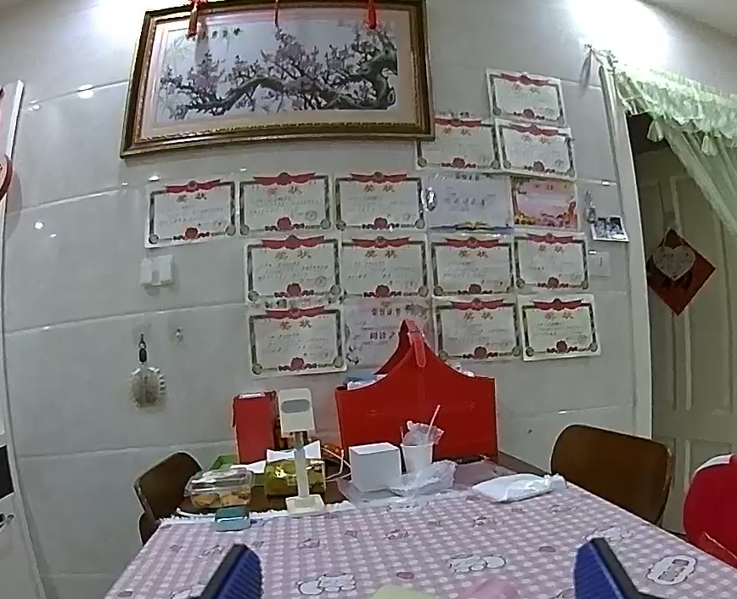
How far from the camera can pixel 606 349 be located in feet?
5.398

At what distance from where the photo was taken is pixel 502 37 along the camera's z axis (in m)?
1.725

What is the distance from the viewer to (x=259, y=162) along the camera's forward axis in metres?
1.564

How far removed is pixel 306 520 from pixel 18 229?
135.4cm

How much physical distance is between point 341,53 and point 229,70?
1.195 ft

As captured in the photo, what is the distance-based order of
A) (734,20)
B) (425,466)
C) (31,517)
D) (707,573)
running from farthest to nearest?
(734,20) → (31,517) → (425,466) → (707,573)

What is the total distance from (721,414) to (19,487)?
291.9cm

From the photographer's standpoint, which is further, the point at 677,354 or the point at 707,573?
the point at 677,354

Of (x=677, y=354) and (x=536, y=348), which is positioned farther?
(x=677, y=354)

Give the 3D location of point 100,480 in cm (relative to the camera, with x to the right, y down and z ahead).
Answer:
(-84.0, 50.9, 139.7)

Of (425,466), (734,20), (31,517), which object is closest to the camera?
(425,466)

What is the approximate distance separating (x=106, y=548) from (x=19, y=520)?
1.045ft

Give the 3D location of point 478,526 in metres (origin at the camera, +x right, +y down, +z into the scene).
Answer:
(0.181, 0.372, 0.796)

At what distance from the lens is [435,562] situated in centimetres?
66.5

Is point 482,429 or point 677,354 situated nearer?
point 482,429

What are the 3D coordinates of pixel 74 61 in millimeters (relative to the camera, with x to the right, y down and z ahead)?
(-1042, -904, 1525)

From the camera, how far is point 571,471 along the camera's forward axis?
46.41 inches

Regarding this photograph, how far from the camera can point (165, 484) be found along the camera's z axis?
3.442 ft

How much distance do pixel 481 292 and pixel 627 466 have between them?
75.2 centimetres

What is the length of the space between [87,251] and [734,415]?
8.926 feet

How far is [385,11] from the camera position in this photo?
5.446ft

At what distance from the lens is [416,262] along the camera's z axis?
159.0 cm

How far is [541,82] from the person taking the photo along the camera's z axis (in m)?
1.723
